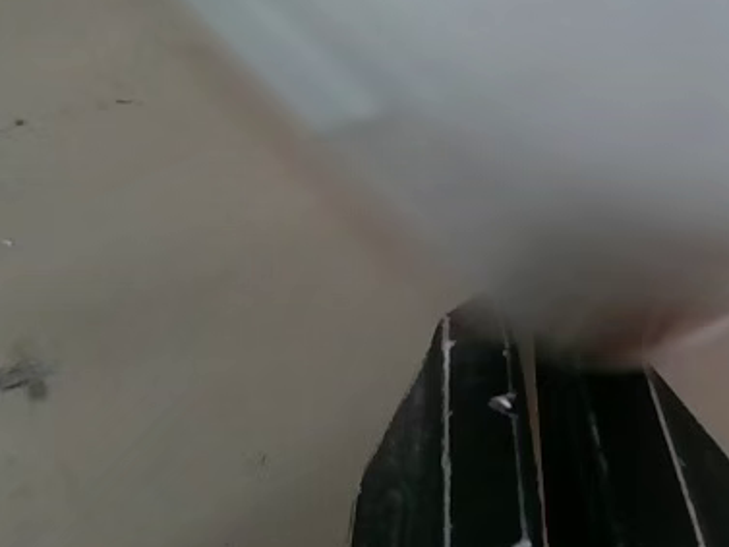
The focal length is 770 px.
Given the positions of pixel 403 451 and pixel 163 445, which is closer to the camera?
pixel 403 451

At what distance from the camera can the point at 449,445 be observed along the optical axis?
0.066 meters

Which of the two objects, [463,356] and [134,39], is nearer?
[463,356]

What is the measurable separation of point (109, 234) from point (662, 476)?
79 millimetres

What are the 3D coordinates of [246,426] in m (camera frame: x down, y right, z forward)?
(0.019, -0.014, 0.098)

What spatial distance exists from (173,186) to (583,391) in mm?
66

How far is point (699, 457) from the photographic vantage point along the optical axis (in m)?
0.066

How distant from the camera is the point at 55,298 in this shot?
4.13 inches

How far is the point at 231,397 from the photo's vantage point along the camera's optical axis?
0.327 feet

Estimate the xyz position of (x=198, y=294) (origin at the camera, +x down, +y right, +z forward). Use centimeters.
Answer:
(0.3, -2.2, 10.5)

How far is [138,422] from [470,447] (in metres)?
0.049

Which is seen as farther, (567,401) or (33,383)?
(33,383)

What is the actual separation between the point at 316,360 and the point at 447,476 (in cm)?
3.9

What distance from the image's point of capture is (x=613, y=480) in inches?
2.49

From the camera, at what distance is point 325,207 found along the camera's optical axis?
0.107 meters

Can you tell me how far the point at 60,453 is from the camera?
97 mm

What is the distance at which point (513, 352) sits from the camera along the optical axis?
77 mm

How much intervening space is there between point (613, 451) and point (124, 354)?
6.5cm

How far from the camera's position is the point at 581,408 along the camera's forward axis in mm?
69

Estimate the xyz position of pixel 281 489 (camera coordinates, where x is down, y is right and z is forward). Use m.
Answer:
(0.026, -0.010, 0.094)
